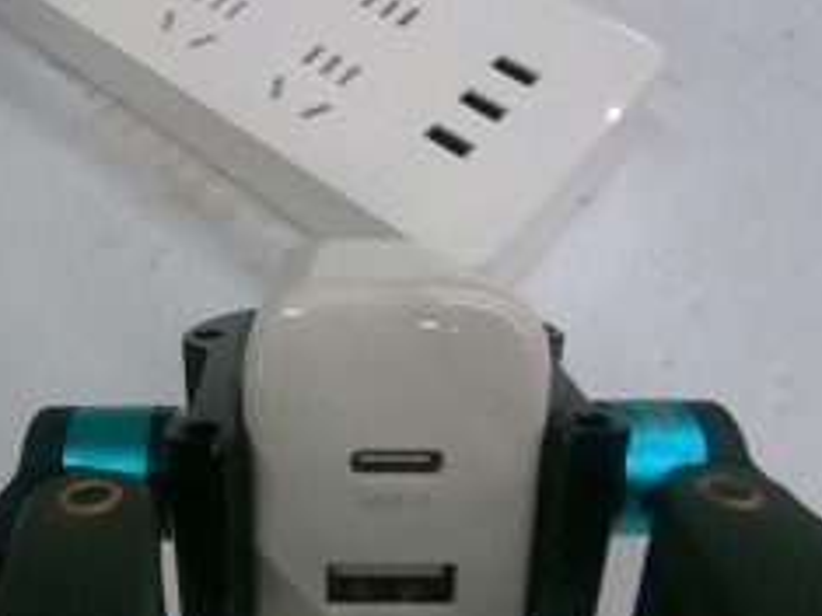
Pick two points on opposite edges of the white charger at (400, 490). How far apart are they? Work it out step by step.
Actual size ~ 3.4 cm
Edges: (253, 490), (536, 490)
Apparent size = 536 - 253 = 283 px
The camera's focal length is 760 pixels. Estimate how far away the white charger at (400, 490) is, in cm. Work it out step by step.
Distance = focal length * actual size / apparent size = 760 * 3.4 / 283 = 9.1 cm
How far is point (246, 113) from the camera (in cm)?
20.0
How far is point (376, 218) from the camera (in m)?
0.186
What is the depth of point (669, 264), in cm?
20.4
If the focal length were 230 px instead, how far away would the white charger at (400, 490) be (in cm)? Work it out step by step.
Distance = focal length * actual size / apparent size = 230 * 3.4 / 283 = 2.8 cm
